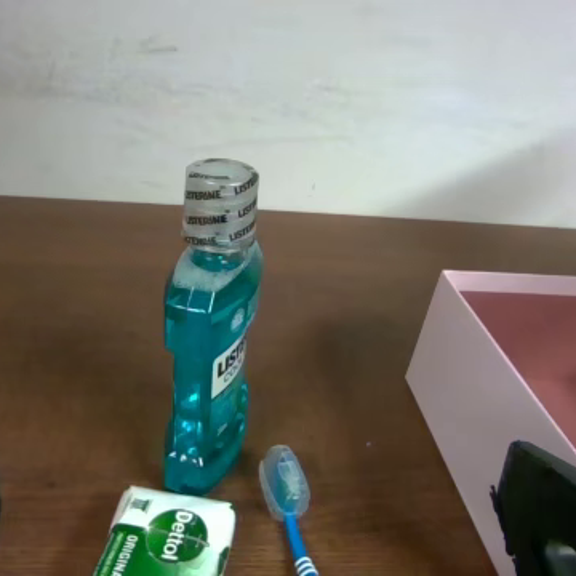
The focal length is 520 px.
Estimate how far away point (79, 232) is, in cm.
53.7
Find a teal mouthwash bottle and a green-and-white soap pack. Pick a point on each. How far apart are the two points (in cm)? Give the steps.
Teal mouthwash bottle: at (216, 272), depth: about 22.4 cm
Green-and-white soap pack: at (172, 533), depth: about 22.9 cm
Difference in the image plane: about 11.7 cm
Depth difference = 22.9 - 22.4 = 0.5 cm
Total distance = sqrt(difference in the image plane^2 + depth difference^2) = sqrt(11.7^2 + 0.5^2) = 11.7 cm
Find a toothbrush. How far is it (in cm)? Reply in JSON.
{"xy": [280, 477], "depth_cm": 27.6}
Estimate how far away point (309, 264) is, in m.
0.525
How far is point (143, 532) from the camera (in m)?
0.229
